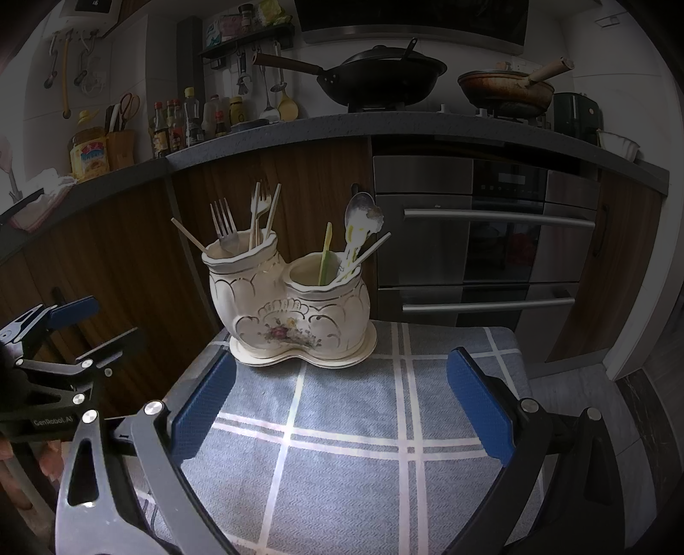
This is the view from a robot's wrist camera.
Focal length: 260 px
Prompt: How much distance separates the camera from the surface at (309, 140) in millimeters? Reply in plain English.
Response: Around 425 millimetres.

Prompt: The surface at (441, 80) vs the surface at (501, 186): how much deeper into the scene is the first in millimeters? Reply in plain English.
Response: My estimate is 311 millimetres.

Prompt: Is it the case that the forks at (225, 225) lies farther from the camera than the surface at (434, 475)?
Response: Yes

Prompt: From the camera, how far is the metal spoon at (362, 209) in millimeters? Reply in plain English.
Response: About 279 millimetres.

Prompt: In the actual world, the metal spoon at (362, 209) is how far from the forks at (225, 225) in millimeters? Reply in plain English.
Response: Approximately 158 millimetres.

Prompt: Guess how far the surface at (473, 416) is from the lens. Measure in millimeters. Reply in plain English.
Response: 79 millimetres.

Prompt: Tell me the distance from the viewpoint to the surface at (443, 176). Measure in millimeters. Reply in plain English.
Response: The depth is 455 millimetres.

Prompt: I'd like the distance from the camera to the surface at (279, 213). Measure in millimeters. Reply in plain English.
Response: 534 millimetres from the camera.

